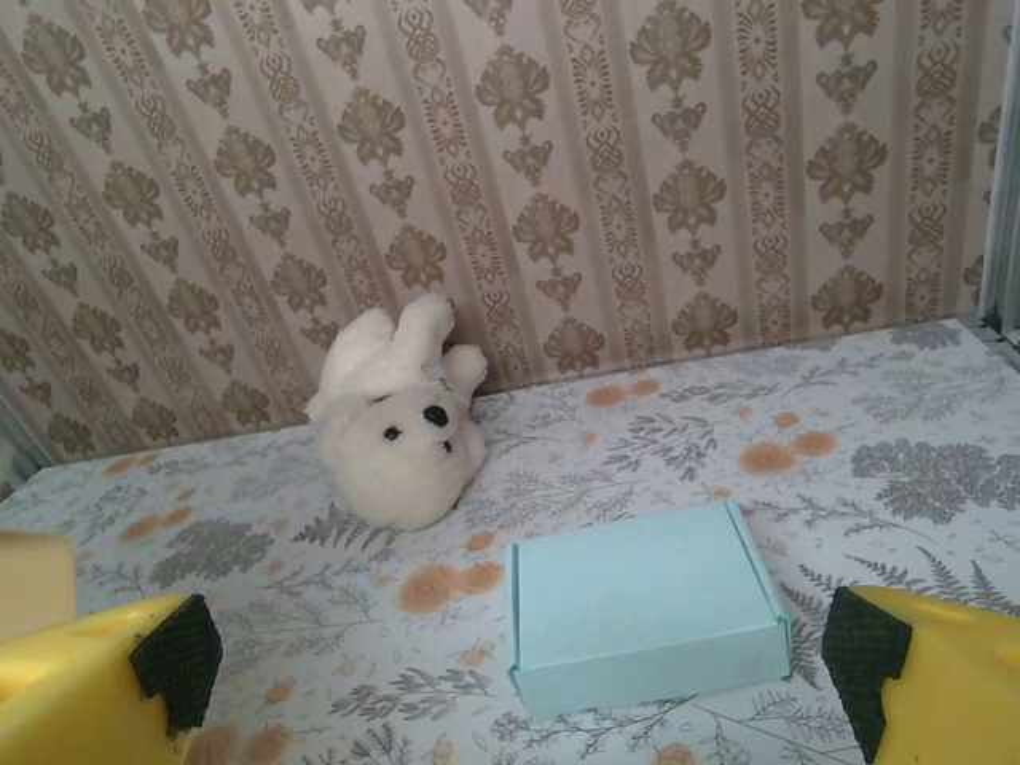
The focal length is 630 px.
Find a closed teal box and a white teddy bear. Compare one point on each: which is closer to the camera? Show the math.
Closed teal box: pixel (646, 606), depth ≈ 35.2 cm
White teddy bear: pixel (396, 418), depth ≈ 50.5 cm
Depths: 35.2 < 50.5
Answer: closed teal box
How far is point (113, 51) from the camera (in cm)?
58.9
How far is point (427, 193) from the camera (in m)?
0.62
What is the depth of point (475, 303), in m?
0.68
